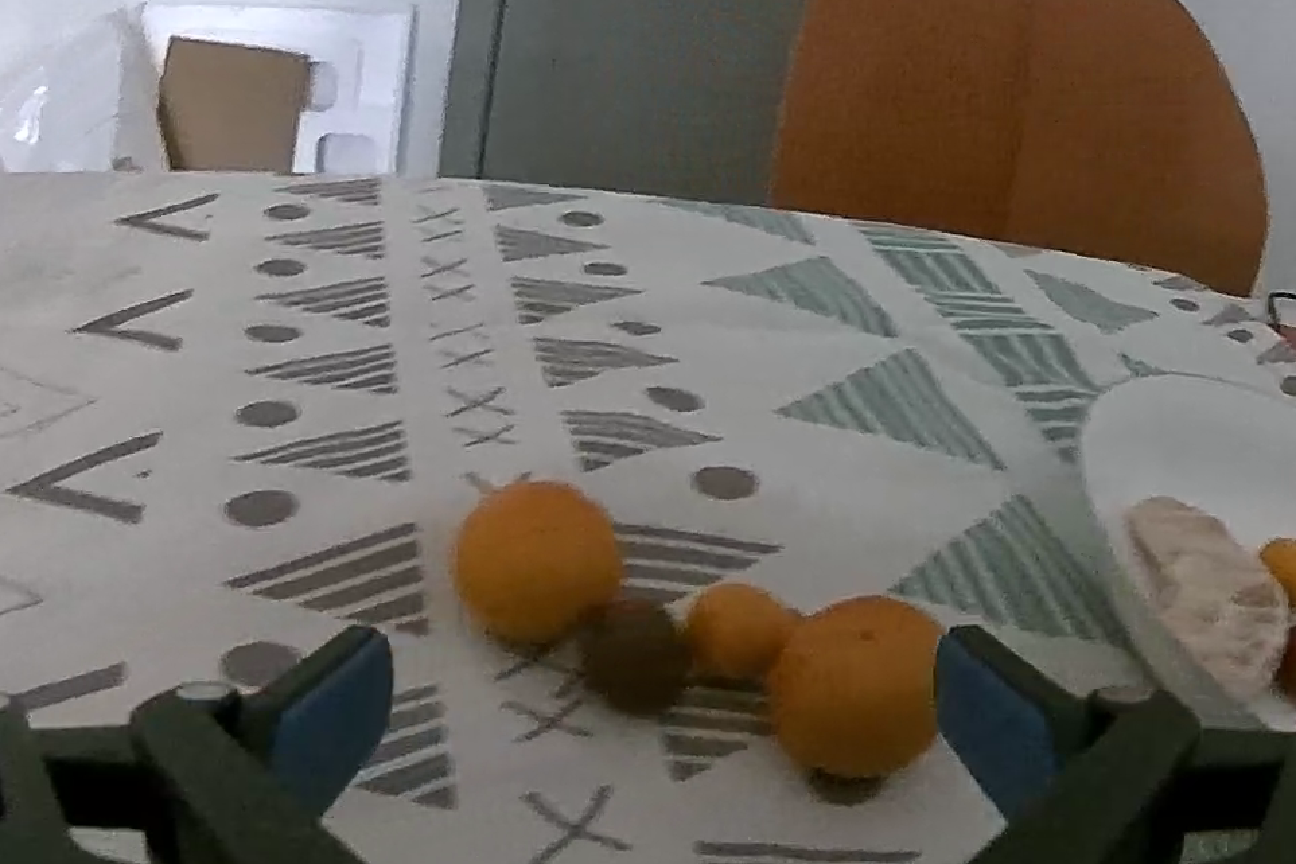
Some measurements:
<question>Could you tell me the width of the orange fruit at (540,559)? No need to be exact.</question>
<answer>Roughly 37 millimetres</answer>
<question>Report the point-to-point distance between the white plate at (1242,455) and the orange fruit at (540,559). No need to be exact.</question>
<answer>Roughly 259 millimetres</answer>
